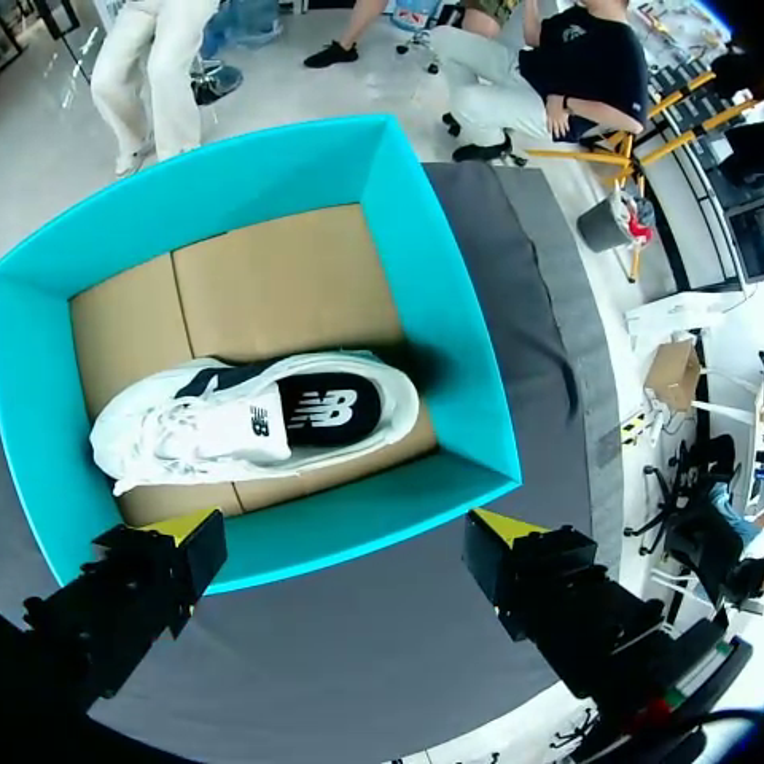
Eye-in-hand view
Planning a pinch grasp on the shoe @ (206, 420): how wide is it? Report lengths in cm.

Approx. 8.2 centimetres.

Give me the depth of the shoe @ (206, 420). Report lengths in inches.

Approx. 8.6 inches.

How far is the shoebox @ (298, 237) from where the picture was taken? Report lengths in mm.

Approx. 315 millimetres.

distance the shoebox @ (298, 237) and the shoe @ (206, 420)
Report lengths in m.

Approx. 0.208 metres.

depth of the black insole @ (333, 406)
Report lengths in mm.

Approx. 277 millimetres.

